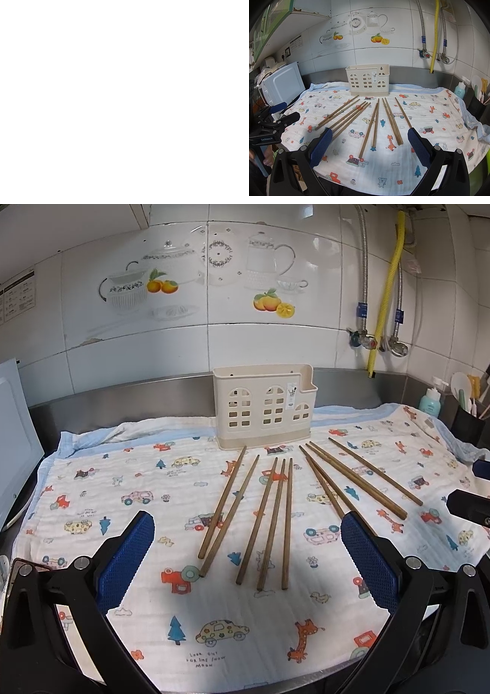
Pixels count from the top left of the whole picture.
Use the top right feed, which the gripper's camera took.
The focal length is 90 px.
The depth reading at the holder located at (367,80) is 40.4 centimetres.
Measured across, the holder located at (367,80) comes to 18.9 centimetres.
